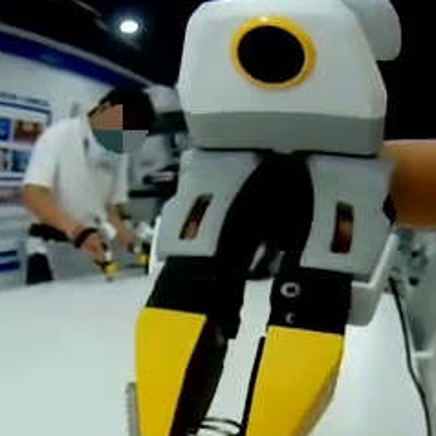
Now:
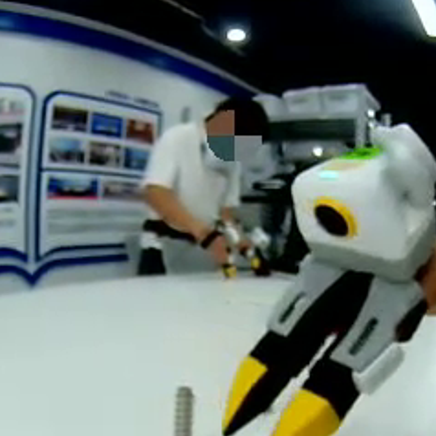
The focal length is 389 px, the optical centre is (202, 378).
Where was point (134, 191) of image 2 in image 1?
[20, 195]
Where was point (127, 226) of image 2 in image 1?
[16, 232]
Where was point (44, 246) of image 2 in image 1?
out of view
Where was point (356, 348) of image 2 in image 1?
moved
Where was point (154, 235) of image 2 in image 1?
[40, 239]
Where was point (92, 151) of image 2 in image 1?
out of view
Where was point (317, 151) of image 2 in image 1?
hidden
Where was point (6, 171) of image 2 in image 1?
out of view
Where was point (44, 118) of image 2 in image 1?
out of view
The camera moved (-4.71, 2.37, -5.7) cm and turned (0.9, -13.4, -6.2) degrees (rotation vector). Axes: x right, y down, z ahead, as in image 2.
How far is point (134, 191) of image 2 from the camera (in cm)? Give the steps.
In image 1: (20, 195)
Lens distortion: too large to triangulate
Depth by eye ≈ 253.7 cm
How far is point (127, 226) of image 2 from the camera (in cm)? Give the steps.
In image 1: (16, 232)
Lens distortion: too large to triangulate
Depth by eye ≈ 260.6 cm
